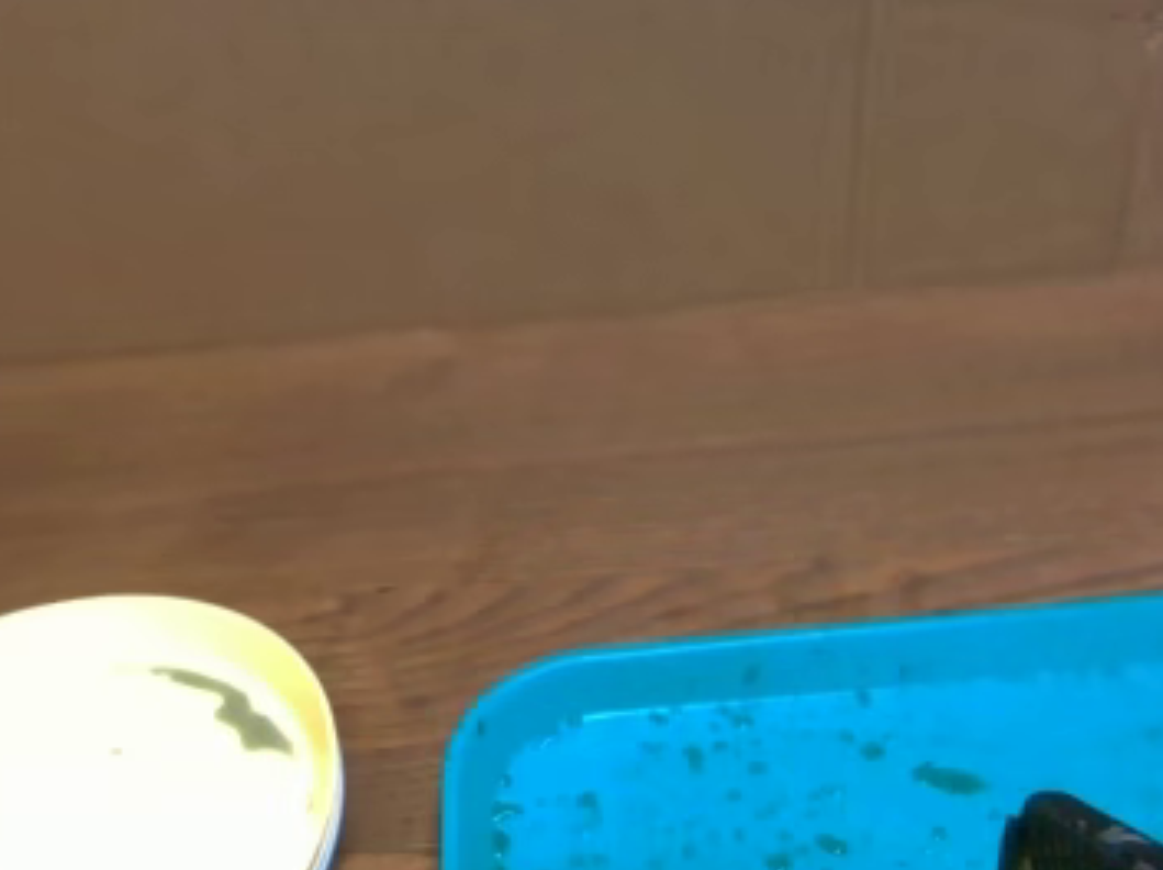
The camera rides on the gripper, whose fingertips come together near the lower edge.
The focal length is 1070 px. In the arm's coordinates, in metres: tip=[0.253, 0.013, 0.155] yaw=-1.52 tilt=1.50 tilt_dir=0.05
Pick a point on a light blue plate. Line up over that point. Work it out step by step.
Light blue plate: at (729, 802)
Going straight down, the gripper lands: below the image
Error right in the image ≈ 0.056 m
Error up in the image ≈ 0.146 m
Image right, in the arm's axes = (cos(yaw), sin(yaw)) = (cos(-1.52), sin(-1.52)) = (0.051, -0.999)
Image up, in the arm's axes = (-sin(yaw), cos(yaw)) = (0.999, 0.051)
Move = error right × image right + error up × image up = 0.056 × (0.051, -0.999) + 0.146 × (0.999, 0.051) = (0.149, -0.048) m
Target = tip + move = (0.253, 0.013) + (0.149, -0.048) = (0.402, -0.035) m
Distance to move = √(0.149² + (-0.048)²) = 0.157 m
Lined up before the move (within 0.02 m)? 0.157 ≥ 0.02, so no
